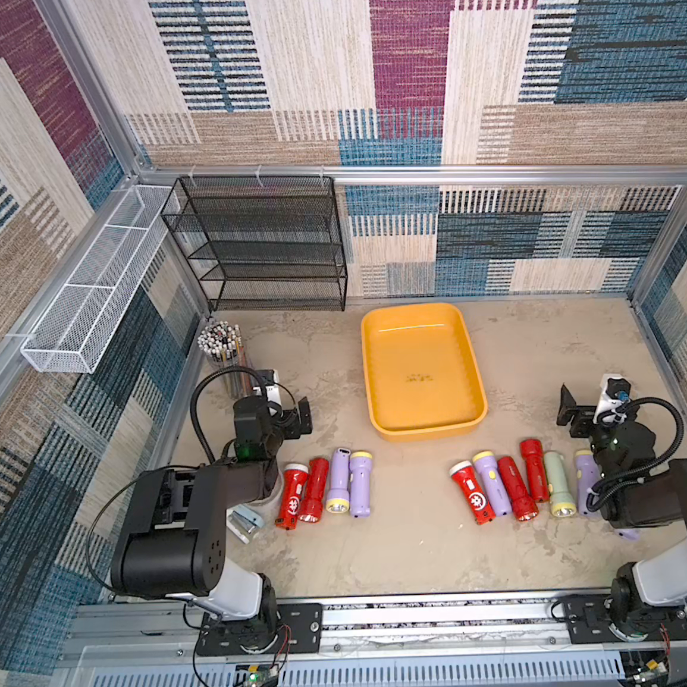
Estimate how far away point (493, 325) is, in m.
1.18
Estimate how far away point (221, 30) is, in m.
0.76
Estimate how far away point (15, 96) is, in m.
0.66
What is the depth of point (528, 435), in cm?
97.7
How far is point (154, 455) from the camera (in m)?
1.00
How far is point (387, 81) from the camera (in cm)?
82.7
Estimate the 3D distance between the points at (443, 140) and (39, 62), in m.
0.69
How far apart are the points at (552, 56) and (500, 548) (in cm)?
89.1
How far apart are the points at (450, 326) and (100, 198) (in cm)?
77.7
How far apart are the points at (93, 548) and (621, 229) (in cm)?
130.9
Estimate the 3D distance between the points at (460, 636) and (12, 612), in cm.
67.0
